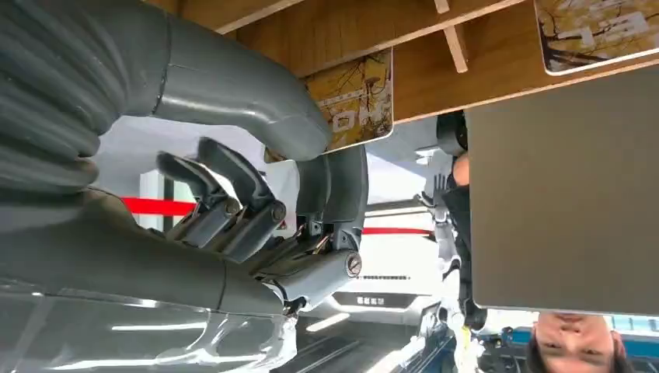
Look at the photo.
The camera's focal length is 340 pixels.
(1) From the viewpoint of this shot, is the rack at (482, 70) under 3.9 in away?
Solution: no
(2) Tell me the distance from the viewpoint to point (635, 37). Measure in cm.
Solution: 8.3 cm
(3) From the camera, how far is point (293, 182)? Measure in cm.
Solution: 142.3 cm
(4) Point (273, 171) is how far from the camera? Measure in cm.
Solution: 150.5 cm
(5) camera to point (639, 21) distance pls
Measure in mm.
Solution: 84 mm
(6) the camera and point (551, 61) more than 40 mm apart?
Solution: yes
